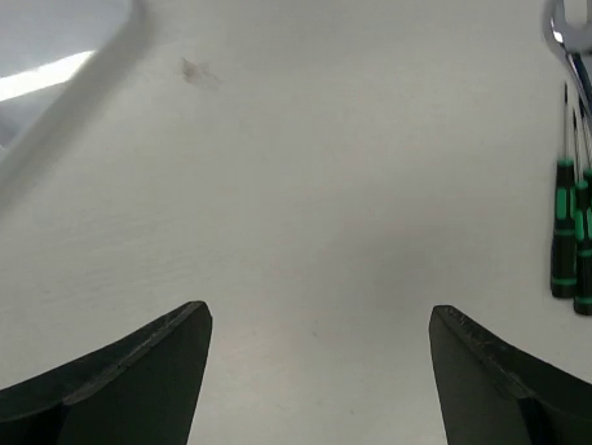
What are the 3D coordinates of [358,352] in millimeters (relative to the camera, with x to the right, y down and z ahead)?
(43, 89, 341)

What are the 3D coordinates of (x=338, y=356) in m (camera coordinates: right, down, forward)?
(0.029, 0.091, 0.339)

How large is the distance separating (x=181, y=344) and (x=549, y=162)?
29.5 centimetres

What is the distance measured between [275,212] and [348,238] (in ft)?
0.16

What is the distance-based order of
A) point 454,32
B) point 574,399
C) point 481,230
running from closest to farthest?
point 574,399
point 454,32
point 481,230

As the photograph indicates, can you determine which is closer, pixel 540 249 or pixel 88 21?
pixel 88 21

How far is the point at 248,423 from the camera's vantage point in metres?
0.34

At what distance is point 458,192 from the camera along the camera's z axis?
0.33 metres

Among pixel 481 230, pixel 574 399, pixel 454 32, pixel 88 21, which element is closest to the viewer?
pixel 574 399

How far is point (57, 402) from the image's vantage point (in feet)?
0.25

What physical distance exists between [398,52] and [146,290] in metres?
0.21

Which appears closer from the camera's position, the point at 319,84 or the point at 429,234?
the point at 319,84

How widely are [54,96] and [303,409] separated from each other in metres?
0.25

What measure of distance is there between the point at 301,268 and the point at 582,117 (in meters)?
0.21

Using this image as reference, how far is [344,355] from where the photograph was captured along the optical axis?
33.9 centimetres

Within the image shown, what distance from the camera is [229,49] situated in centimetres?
29.8

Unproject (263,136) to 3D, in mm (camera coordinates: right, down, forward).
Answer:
(-19, -51, 309)

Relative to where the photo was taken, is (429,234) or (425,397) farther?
(425,397)

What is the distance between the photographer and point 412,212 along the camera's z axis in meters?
0.33

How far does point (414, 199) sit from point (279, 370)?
14.5 centimetres

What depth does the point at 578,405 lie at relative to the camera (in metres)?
0.07

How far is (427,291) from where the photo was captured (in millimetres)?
338

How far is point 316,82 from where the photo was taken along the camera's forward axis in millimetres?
306
